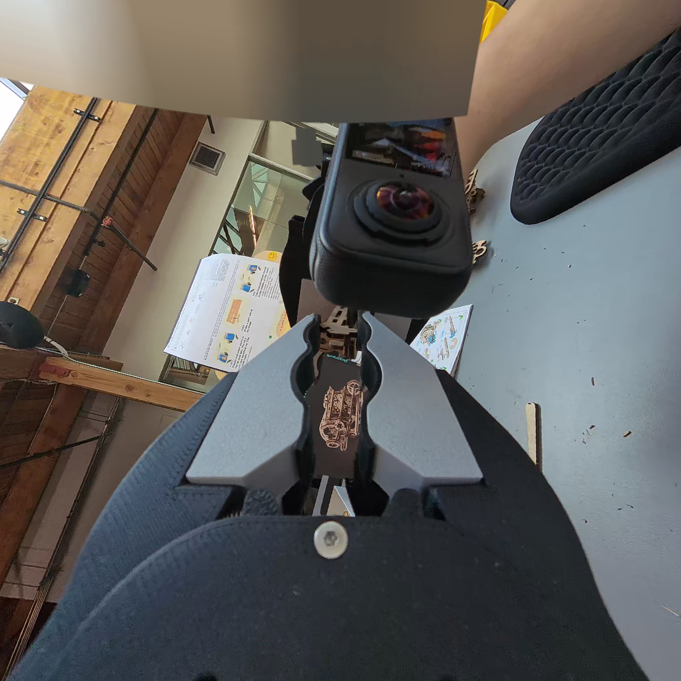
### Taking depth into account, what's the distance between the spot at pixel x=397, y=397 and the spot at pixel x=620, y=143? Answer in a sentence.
The actual distance between the spot at pixel x=397, y=397 and the spot at pixel x=620, y=143 is close to 0.27 m.

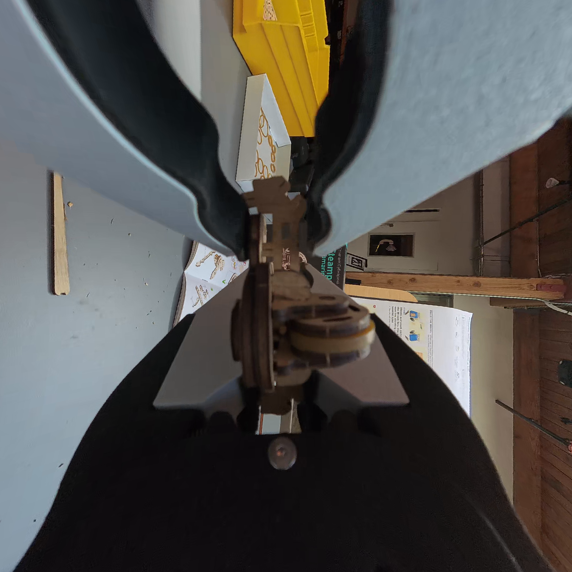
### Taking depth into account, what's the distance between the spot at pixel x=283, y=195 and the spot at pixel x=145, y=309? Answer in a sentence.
The actual distance between the spot at pixel x=283, y=195 and the spot at pixel x=145, y=309 is close to 0.21 m.

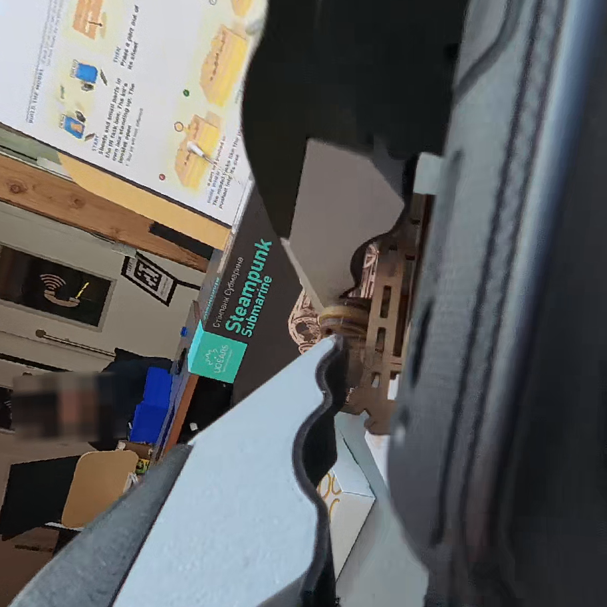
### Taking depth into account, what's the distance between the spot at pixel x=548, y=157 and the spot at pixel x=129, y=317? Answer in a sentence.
The actual distance between the spot at pixel x=548, y=157 and the spot at pixel x=129, y=317 is close to 5.14 m.

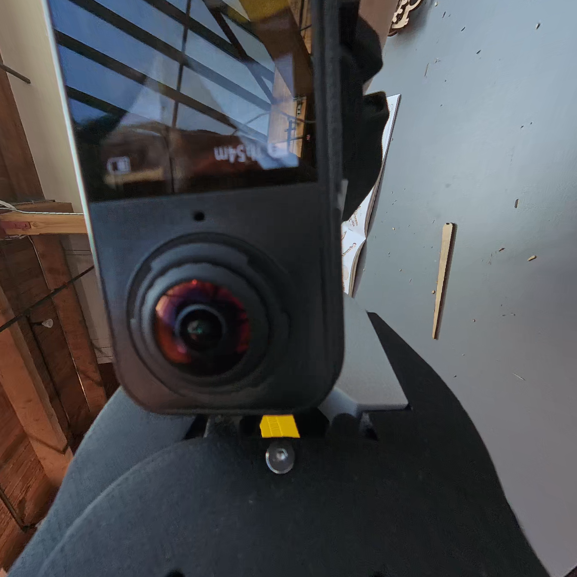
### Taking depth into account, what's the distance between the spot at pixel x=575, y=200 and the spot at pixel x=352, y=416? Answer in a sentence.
The actual distance between the spot at pixel x=575, y=200 and the spot at pixel x=352, y=416 is close to 0.18 m.

